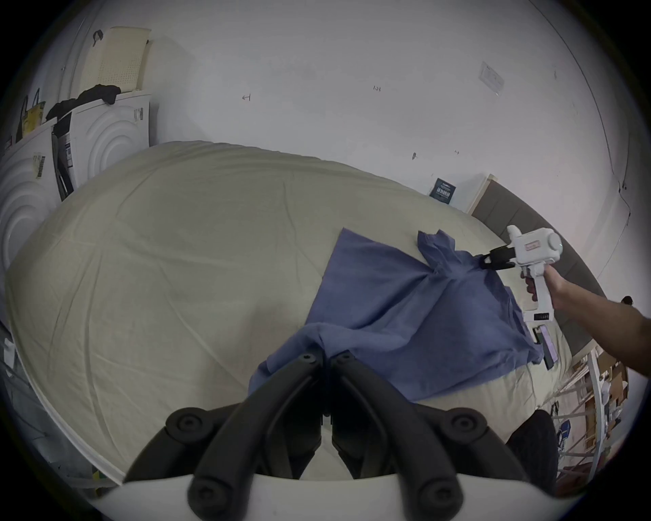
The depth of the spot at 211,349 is 6.8 in.
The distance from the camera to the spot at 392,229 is 19.0 in.
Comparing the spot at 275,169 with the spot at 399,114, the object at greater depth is the spot at 399,114.
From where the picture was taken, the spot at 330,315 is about 9.8 in away.
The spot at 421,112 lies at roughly 30.1 in from the camera.
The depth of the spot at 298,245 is 13.2 in.
